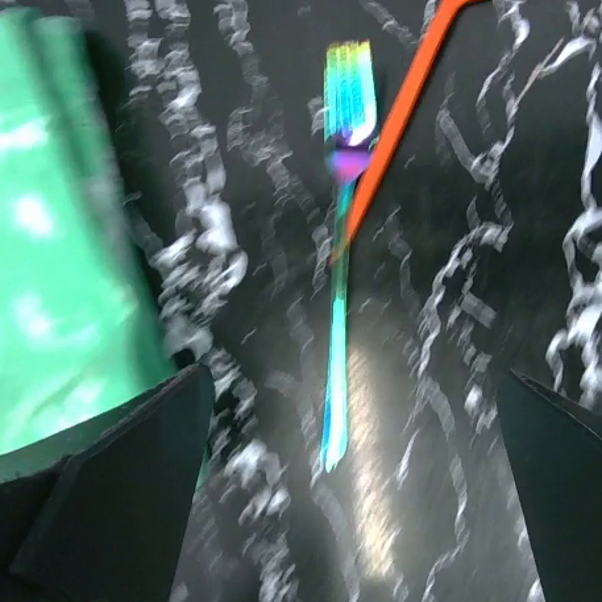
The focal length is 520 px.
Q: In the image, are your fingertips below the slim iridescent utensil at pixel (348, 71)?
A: Yes.
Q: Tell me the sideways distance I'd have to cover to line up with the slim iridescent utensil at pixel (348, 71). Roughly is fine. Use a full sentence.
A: The off-center distance of the slim iridescent utensil at pixel (348, 71) from the gripper centerline is 1 millimeter to the left.
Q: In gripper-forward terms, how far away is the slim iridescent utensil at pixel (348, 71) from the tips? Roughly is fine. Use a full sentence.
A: The approach-axis offset between the TCP and the slim iridescent utensil at pixel (348, 71) is 173 millimeters.
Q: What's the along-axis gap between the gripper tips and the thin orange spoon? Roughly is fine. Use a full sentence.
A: Only counting the approach direction, the thin orange spoon is forward of the fingertip plane by 151 millimeters.
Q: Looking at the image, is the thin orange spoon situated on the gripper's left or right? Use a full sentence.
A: Relative to the gripper, the thin orange spoon is on the right.
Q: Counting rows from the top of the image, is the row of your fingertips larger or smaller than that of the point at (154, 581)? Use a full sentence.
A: The row number is smaller for the fingertips.
